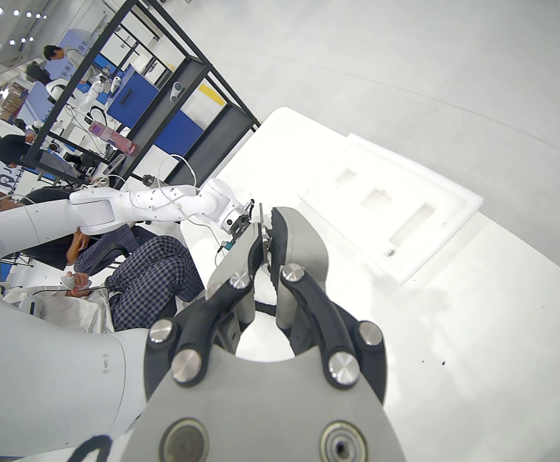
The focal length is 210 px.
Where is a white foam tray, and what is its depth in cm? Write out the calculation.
Position in the image: (393, 207)
Edge pixels: (340, 154), (443, 244)
Size in the image = sqrt((443 - 340)**2 + (244 - 154)**2) = 137 px
Actual size ~ 29.1 cm
Distance = focal length * actual size / size in the image = 210 * 29.1 / 137 = 44.6 cm
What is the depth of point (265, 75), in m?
2.012
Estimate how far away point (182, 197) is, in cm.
48.9
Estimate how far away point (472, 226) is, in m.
0.357
